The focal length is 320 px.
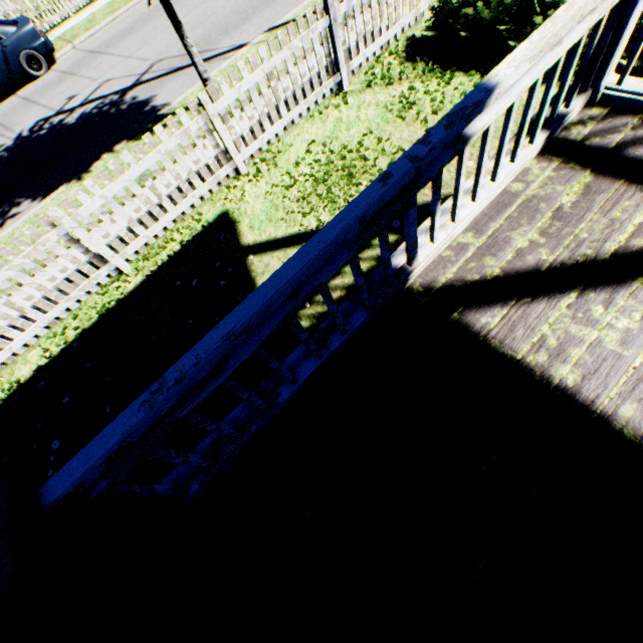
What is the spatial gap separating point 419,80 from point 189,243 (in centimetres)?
467

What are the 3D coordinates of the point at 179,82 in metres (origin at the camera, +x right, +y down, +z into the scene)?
(-3.55, -5.95, 8.02)

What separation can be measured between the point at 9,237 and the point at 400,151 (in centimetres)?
772

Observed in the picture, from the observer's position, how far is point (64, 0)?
13.6m

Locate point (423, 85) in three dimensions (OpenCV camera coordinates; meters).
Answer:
(1.68, -3.88, 5.29)

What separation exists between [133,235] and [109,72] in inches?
332

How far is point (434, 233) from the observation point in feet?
8.13

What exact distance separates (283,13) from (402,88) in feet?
17.6

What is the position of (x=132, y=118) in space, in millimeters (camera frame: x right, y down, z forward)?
(-4602, -4944, 7812)

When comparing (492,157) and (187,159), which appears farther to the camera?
(187,159)

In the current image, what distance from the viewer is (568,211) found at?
8.38 ft

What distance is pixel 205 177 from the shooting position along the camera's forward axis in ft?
17.0

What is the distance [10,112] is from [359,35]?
39.0 feet

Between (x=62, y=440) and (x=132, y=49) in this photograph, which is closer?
(x=62, y=440)

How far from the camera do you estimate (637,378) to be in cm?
194

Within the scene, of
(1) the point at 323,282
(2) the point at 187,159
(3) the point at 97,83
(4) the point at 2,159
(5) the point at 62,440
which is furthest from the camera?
(3) the point at 97,83

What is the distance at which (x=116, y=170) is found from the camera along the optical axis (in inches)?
171

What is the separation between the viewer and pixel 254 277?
14.5ft

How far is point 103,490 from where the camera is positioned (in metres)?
1.58

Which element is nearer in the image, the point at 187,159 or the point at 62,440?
the point at 62,440

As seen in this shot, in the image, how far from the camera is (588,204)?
2.54 m

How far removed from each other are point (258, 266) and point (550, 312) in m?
3.43

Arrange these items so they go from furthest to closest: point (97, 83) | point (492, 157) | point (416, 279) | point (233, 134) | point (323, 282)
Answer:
point (97, 83) → point (233, 134) → point (492, 157) → point (416, 279) → point (323, 282)
